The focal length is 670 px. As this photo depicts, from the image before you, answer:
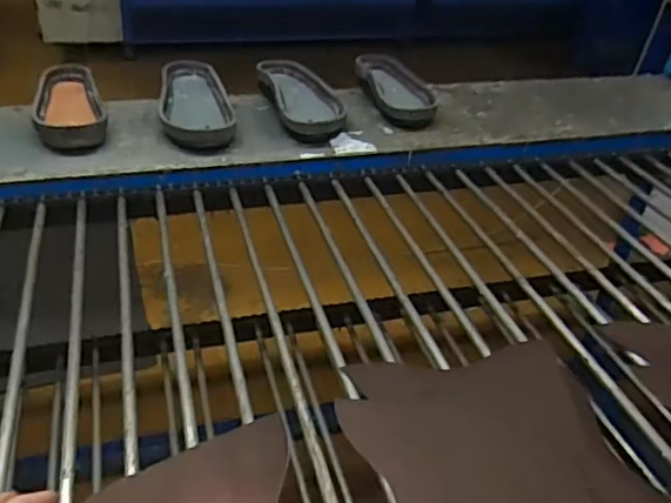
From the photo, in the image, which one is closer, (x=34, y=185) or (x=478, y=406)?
(x=478, y=406)

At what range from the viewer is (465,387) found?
72.0 centimetres

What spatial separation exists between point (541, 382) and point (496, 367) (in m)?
0.050

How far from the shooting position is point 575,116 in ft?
4.214

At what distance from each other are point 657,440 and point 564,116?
30.13 inches

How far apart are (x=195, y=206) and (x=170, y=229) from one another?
5.0 centimetres

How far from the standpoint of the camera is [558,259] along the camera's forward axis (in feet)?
3.147

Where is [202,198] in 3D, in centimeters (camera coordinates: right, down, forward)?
(-20.3, -8.2, 102.9)

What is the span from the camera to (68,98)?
1.154m

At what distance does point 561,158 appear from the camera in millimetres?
1192

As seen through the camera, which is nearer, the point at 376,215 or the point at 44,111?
the point at 376,215

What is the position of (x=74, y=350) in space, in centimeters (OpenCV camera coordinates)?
(-28.6, 10.9, 74.0)

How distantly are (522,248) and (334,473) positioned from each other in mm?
421

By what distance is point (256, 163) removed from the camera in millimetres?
1101

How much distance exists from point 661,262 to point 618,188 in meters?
0.232

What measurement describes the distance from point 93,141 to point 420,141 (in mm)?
549

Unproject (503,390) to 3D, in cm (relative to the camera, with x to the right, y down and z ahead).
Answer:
(18.1, 15.0, 72.0)

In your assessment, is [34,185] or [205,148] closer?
[34,185]

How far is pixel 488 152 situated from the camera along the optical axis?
3.922 feet

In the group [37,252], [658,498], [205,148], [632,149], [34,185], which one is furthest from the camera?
[632,149]

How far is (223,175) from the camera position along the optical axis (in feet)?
3.539

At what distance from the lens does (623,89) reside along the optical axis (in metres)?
1.410

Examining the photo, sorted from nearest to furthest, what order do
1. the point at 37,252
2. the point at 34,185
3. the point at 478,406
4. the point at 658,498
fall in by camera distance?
the point at 658,498 < the point at 478,406 < the point at 37,252 < the point at 34,185
